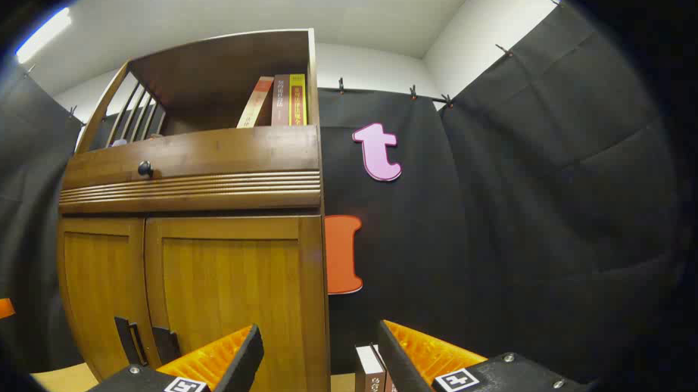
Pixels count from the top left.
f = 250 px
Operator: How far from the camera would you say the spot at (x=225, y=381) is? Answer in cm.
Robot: 5.9 centimetres.
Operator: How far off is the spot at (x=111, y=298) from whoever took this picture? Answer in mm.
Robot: 226 millimetres.
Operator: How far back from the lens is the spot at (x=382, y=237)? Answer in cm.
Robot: 91.2 centimetres.
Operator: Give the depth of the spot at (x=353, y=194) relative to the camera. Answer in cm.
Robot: 94.8 centimetres.
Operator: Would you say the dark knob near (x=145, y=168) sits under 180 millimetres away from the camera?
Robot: No.
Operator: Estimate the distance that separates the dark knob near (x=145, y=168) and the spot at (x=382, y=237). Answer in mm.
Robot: 809 millimetres.
